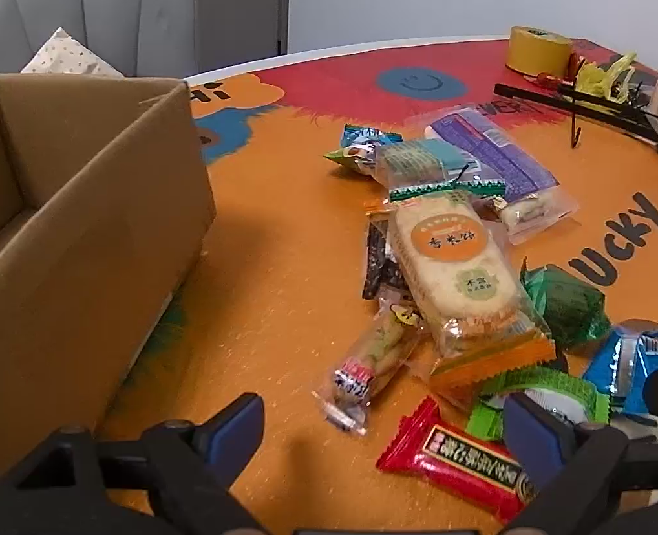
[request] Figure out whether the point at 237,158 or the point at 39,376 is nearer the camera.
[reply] the point at 39,376
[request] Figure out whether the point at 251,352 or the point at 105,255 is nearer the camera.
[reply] the point at 105,255
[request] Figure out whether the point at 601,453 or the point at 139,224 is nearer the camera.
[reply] the point at 601,453
